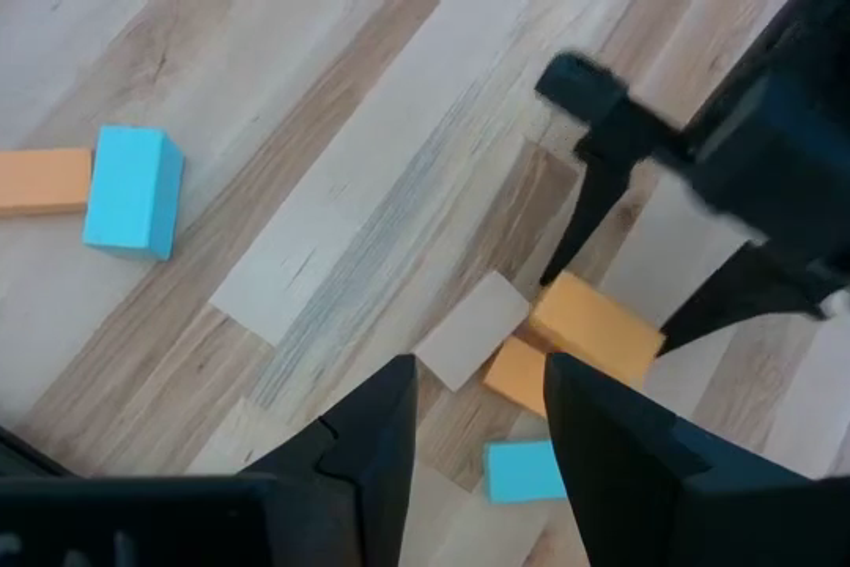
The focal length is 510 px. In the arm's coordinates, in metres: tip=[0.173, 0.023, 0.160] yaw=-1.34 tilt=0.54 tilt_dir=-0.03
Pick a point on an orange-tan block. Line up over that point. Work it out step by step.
Orange-tan block: at (591, 328)
Where the gripper would land: (404, 378)
Offset right in the picture ≈ 0.088 m
Offset up in the picture ≈ 0.025 m
Picture right, in the arm's axes = (cos(yaw), sin(yaw)) = (cos(-1.34), sin(-1.34)) = (0.229, -0.973)
Picture up, in the arm's axes = (-sin(yaw), cos(yaw)) = (0.973, 0.229)
Move = offset right · picture right + offset up · picture up = 0.088 · (0.229, -0.973) + 0.025 · (0.973, 0.229) = (0.044, -0.080) m
New position = tip + move = (0.173, 0.023) + (0.044, -0.080) = (0.217, -0.057) m
Distance to move = √(0.044² + (-0.080)²) = 0.091 m
Lined up already (within 0.02 m)? 0.091 ≥ 0.02, so no
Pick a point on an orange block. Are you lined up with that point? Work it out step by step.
Orange block: at (30, 181)
Where the gripper would land: (404, 378)
Offset right in the picture ≈ -0.191 m
Offset up in the picture ≈ 0.096 m
Picture right, in the arm's axes = (cos(yaw), sin(yaw)) = (cos(-1.34), sin(-1.34)) = (0.229, -0.973)
Picture up, in the arm's axes = (-sin(yaw), cos(yaw)) = (0.973, 0.229)
Move = offset right · picture right + offset up · picture up = -0.191 · (0.229, -0.973) + 0.096 · (0.973, 0.229) = (0.050, 0.208) m
New position = tip + move = (0.173, 0.023) + (0.050, 0.208) = (0.223, 0.231) m
Distance to move = √(0.050² + 0.208²) = 0.214 m
Lined up (within 0.02 m)? 0.214 ≥ 0.02, so no
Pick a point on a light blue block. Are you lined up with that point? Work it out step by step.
Light blue block: at (133, 210)
Where the gripper would land: (404, 378)
Offset right in the picture ≈ -0.136 m
Offset up in the picture ≈ 0.079 m
Picture right, in the arm's axes = (cos(yaw), sin(yaw)) = (cos(-1.34), sin(-1.34)) = (0.229, -0.973)
Picture up, in the arm's axes = (-sin(yaw), cos(yaw)) = (0.973, 0.229)
Move = offset right · picture right + offset up · picture up = -0.136 · (0.229, -0.973) + 0.079 · (0.973, 0.229) = (0.046, 0.150) m
New position = tip + move = (0.173, 0.023) + (0.046, 0.150) = (0.219, 0.173) m
Distance to move = √(0.046² + 0.150²) = 0.157 m
Lined up (within 0.02 m)? 0.157 ≥ 0.02, so no
